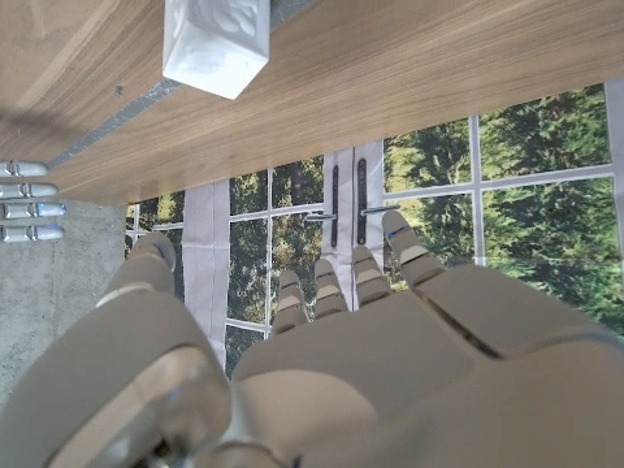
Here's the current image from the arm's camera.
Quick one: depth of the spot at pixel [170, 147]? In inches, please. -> 17.2
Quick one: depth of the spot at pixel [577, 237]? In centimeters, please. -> 32.8
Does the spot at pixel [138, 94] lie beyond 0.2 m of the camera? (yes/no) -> yes
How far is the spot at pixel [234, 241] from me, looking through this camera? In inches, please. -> 23.3
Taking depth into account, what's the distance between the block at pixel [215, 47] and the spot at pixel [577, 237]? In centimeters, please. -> 38.2
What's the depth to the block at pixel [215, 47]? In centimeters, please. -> 16.6
